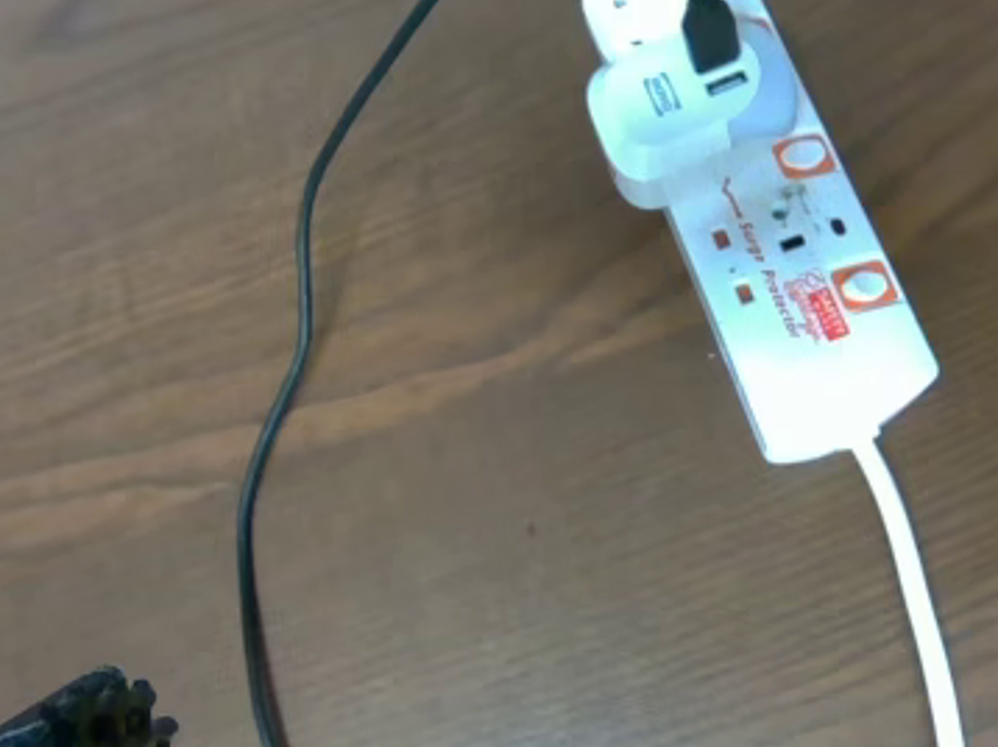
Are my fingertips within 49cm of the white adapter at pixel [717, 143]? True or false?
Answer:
true
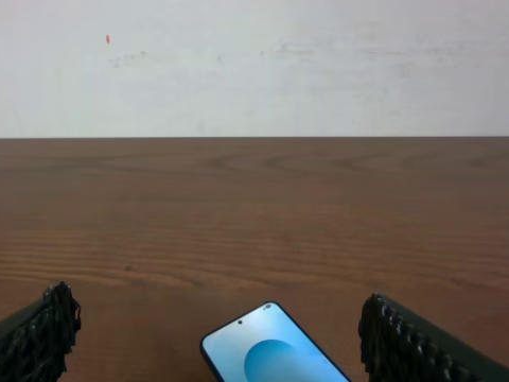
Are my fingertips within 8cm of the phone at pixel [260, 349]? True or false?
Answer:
false
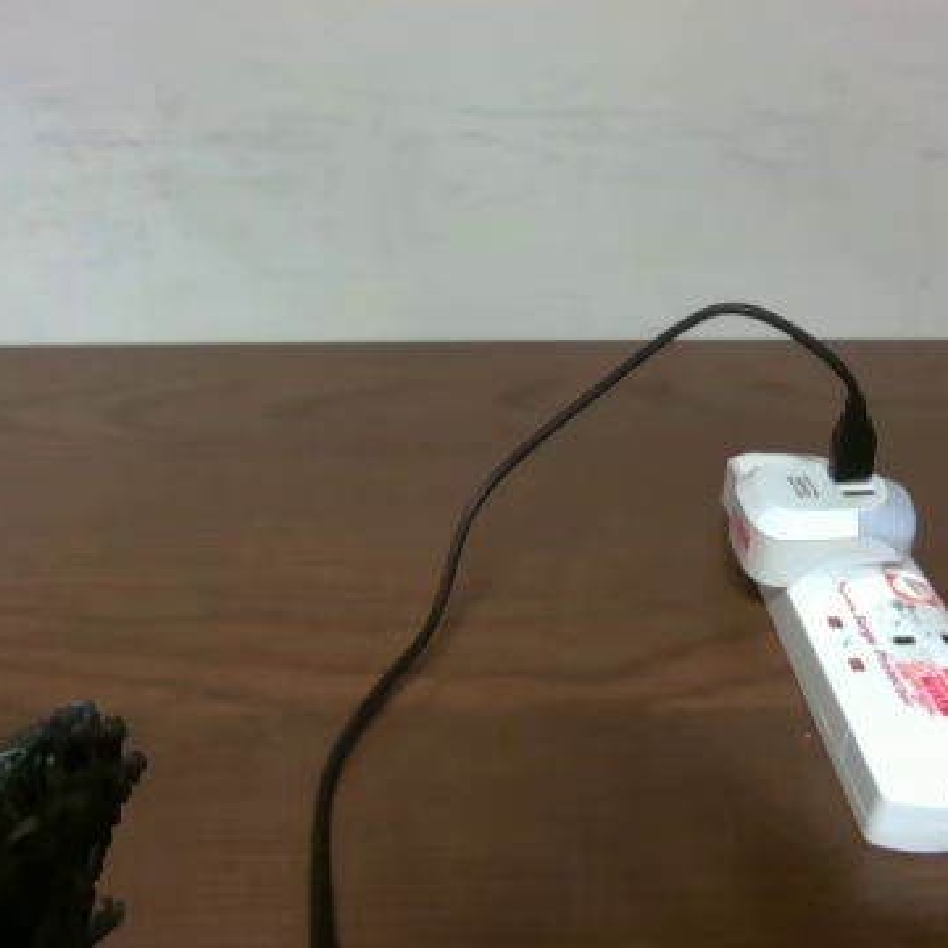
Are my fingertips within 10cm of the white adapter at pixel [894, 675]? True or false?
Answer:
false
